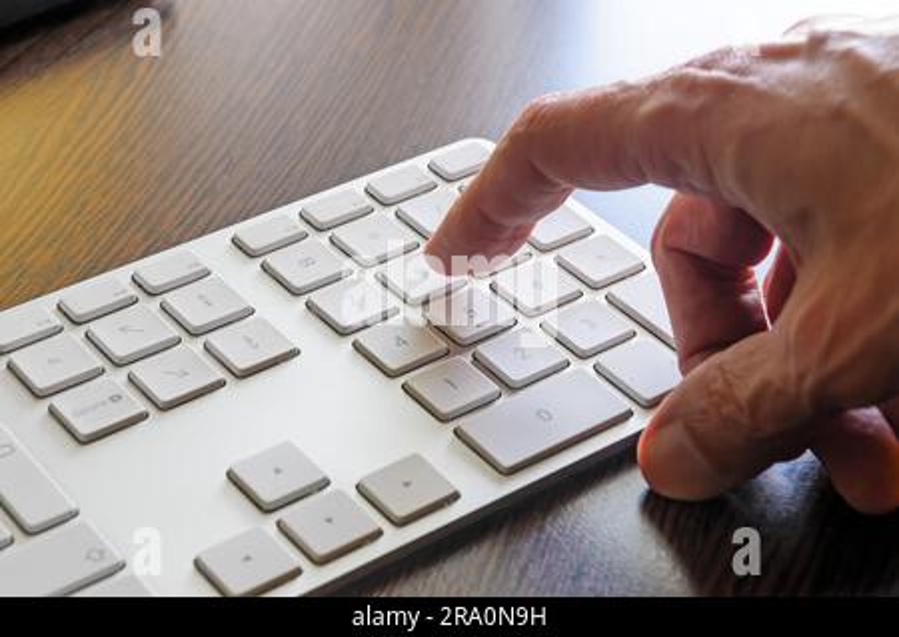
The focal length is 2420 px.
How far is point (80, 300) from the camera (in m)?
0.498
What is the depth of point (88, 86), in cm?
59.6
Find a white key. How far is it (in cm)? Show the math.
Pixel: (542, 420)
Edge pixels: (470, 446), (616, 396)
Size in pixels = √((616 − 470)² + (446 − 396)²) = 154 px
Real size ≈ 3.0 cm
Distance = focal length × real size / size in pixels = 2420 × 3.0 / 154 = 47.1 cm
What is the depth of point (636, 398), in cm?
48.0
